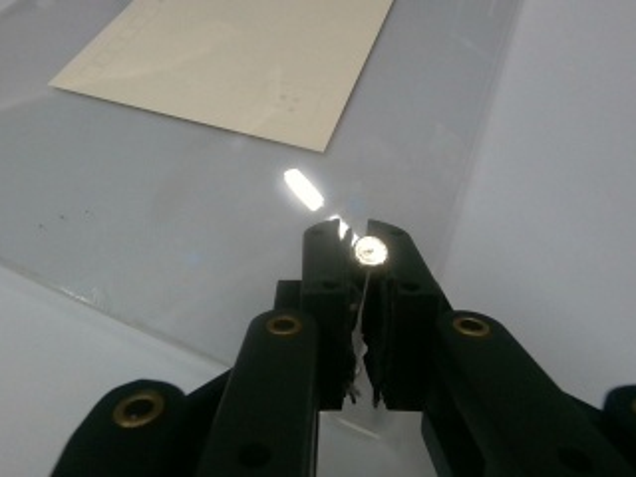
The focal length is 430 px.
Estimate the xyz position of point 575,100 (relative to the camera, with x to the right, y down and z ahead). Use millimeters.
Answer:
(113, -61, 191)

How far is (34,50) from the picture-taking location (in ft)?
0.698

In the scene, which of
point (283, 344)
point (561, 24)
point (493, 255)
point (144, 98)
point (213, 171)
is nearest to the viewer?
point (283, 344)

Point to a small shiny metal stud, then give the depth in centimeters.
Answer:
[370,249], 9.2 centimeters

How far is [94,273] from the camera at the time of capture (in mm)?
148

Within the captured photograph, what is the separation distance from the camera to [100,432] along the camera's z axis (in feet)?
0.176

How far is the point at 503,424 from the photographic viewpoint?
5.2 centimetres

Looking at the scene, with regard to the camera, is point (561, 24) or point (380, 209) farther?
point (561, 24)

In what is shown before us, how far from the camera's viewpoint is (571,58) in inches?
8.13

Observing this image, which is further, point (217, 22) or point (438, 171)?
point (217, 22)

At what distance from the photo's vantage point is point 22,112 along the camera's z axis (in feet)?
0.624

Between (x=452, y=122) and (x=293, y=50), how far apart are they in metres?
0.085

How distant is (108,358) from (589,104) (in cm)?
21.6

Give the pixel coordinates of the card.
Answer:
(237, 60)

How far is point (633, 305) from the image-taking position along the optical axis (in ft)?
0.463

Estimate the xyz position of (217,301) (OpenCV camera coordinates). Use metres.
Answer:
(-0.033, 0.021, 0.143)

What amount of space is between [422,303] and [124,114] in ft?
0.553

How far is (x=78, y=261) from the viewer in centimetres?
15.1

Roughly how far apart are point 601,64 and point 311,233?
0.190 m
